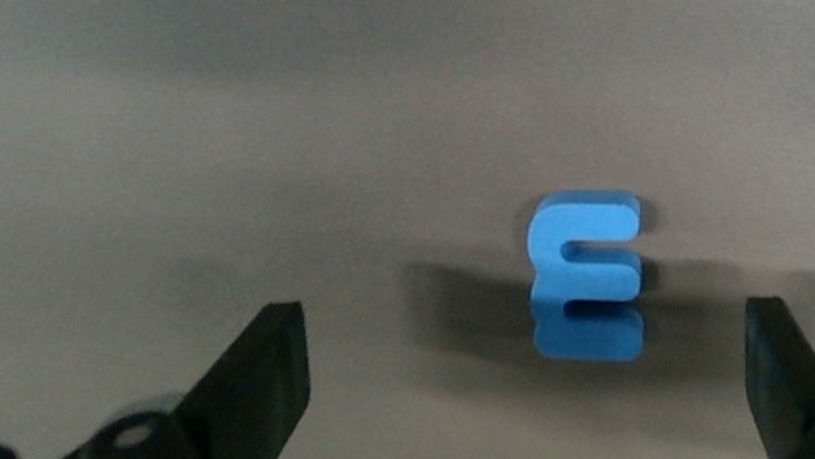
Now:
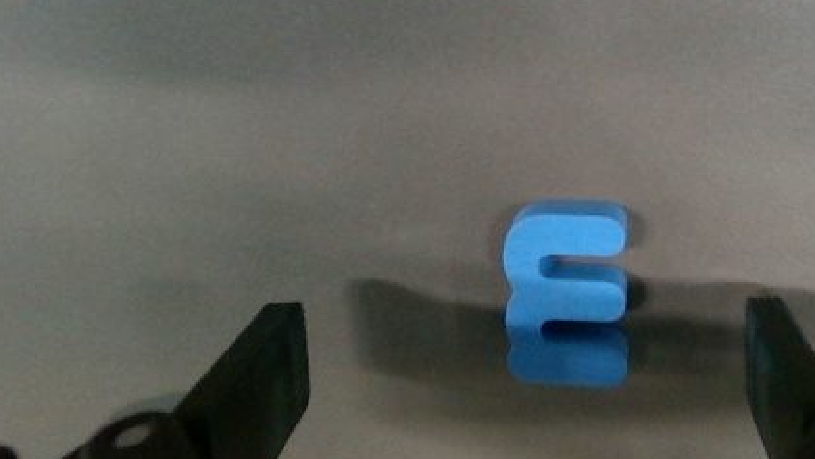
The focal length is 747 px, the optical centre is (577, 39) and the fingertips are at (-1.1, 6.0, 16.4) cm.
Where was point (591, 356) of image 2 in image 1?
[609, 332]
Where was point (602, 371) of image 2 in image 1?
[620, 347]
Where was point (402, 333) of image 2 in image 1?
[434, 312]
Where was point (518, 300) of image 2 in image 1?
[542, 282]
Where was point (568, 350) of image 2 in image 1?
[588, 327]
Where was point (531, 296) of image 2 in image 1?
[554, 279]
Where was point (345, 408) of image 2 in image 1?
[380, 382]
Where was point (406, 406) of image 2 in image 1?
[439, 380]
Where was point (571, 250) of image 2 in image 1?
[590, 236]
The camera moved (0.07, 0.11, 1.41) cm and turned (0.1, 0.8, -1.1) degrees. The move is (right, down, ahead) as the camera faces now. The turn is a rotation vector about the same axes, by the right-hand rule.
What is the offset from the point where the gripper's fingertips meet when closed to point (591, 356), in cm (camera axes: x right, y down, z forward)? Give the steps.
Match in image 1: (609, 332)
Lens distortion: small
Without the rotation = (609, 332) rotated by (-0.1, -0.8, 1.1) degrees = (593, 334)
Shift in y = 334 - 356 = -22 px
Pixels from centre = 334 - 39 = 295 px
Depth = (focal length × move down - pixels from centre × move ahead) / shift = (747 × 0.11 - 295 × 1.41) / (-22) = (82.17 - 415.95) / (-22) = -333.78 / (-22) = 15.2 cm
Right of the camera = (x - centre x) × depth / focal length = (591 - 577) × 15.2 / 747 = 0.3 cm
Down from the camera = (y - centre y) × depth / focal length = (356 - 39) × 15.2 / 747 = 6.5 cm
From the fingertips = (right, down, depth) - fingertips = (0.3, 6.5, 15.2) - (-1.1, 6.0, 16.4) = (1.4, 0.5, -1.2) cm
Would closing now pinch that exact spot? yes
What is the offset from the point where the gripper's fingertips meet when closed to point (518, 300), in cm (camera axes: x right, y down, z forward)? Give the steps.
Match in image 1: (542, 282)
Lens distortion: small
Without the rotation = (542, 282) rotated by (-0.1, -0.8, 1.1) degrees = (527, 283)
Shift in y = 283 - 300 = -17 px
Pixels from centre = 283 - 39 = 244 px
Depth = (focal length × move down - pixels from centre × move ahead) / shift = (747 × 0.11 - 244 × 1.41) / (-17) = (82.17 - 344.04) / (-17) = -261.87 / (-17) = 15.4 cm
Right of the camera = (x - centre x) × depth / focal length = (518 - 577) × 15.4 / 747 = -1.2 cm
Down from the camera = (y - centre y) × depth / focal length = (300 - 39) × 15.4 / 747 = 5.4 cm
From the fingertips = (right, down, depth) - fingertips = (-1.2, 5.4, 15.4) - (-1.1, 6.0, 16.4) = (-0.1, -0.6, -1.0) cm
Would closing now pinch that exact spot? yes
